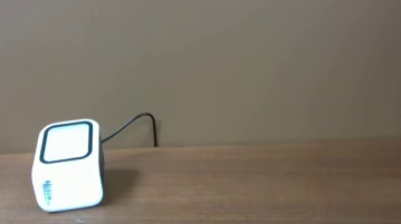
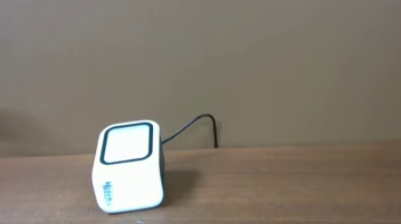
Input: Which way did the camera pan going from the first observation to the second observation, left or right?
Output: Left
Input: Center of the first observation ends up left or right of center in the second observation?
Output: Right
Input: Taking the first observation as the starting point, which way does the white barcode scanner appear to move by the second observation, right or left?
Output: Right
